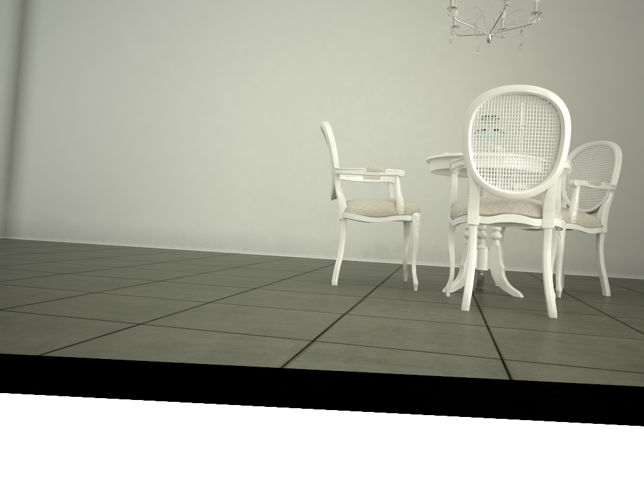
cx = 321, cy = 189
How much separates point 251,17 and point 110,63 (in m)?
1.86

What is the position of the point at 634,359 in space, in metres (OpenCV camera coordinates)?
(0.99, 0.54, 1.76)

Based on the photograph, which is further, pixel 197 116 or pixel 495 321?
pixel 197 116

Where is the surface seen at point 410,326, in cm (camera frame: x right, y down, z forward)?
(34, 53, 214)

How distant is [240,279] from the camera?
3.52 meters

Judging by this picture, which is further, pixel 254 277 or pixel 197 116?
pixel 197 116

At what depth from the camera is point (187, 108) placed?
652cm

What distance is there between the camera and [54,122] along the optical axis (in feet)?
22.6

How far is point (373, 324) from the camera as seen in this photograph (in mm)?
2155

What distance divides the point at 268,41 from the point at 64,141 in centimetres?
284

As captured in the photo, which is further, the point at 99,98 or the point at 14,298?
the point at 99,98

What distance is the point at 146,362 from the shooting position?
71.1 inches

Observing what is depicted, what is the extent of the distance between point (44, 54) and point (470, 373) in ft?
23.3

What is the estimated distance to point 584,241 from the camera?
18.0 ft

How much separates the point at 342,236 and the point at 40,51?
5.49 metres

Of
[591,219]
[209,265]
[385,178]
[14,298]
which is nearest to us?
[14,298]

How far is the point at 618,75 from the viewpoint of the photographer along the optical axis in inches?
218

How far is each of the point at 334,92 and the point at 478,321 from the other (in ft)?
13.7

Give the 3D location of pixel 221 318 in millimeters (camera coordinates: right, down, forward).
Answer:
(-382, 493, 2113)

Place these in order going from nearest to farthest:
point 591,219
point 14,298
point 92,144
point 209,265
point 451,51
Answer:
point 14,298 → point 591,219 → point 209,265 → point 451,51 → point 92,144

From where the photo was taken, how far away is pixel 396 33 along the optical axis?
6.05 metres

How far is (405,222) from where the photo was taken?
3910 millimetres

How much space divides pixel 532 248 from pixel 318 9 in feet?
11.4
